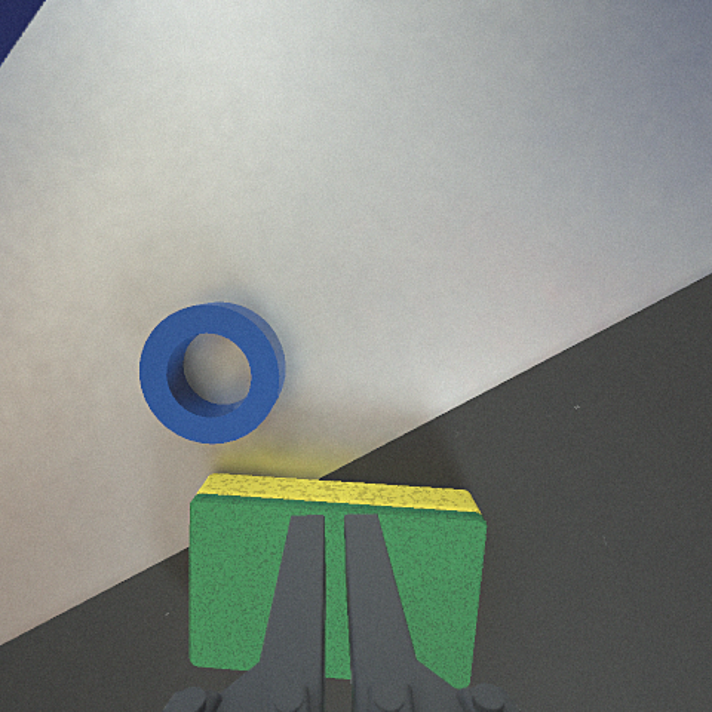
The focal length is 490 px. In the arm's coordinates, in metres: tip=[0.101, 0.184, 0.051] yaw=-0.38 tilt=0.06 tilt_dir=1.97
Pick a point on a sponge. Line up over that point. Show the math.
Sponge: pixel (252, 551)
Going straight down, the gripper lands at: (339, 454)
Error right in the image: about -0.032 m
Error up in the image: about -0.028 m
Image right, in the arm's axes = (cos(yaw), sin(yaw)) = (cos(-0.38), sin(-0.38)) = (0.929, -0.371)
Image up, in the arm's axes = (-sin(yaw), cos(yaw)) = (0.371, 0.929)
Move = error right * image right + error up * image up = -0.032 * (0.929, -0.371) + (-0.028) * (0.371, 0.929) = (-0.040, -0.014) m
Target = tip + move = (0.101, 0.184) + (-0.040, -0.014) = (0.061, 0.170) m
Length of the move = sqrt((-0.040)^2 + (-0.014)^2) = 0.042 m
Lined up already (within 0.02 m)? 0.042 >= 0.02, so no
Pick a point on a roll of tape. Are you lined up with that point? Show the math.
Roll of tape: pixel (178, 392)
Going straight down, the gripper lands at: (339, 454)
Error right in the image: about -0.062 m
Error up in the image: about 0.030 m
Image right, in the arm's axes = (cos(yaw), sin(yaw)) = (cos(-0.38), sin(-0.38)) = (0.929, -0.371)
Image up, in the arm's axes = (-sin(yaw), cos(yaw)) = (0.371, 0.929)
Move = error right * image right + error up * image up = -0.062 * (0.929, -0.371) + 0.030 * (0.371, 0.929) = (-0.046, 0.051) m
Target = tip + move = (0.101, 0.184) + (-0.046, 0.051) = (0.055, 0.235) m
Length of the move = sqrt((-0.046)^2 + 0.051^2) = 0.069 m
Lined up (within 0.02 m)? 0.069 >= 0.02, so no
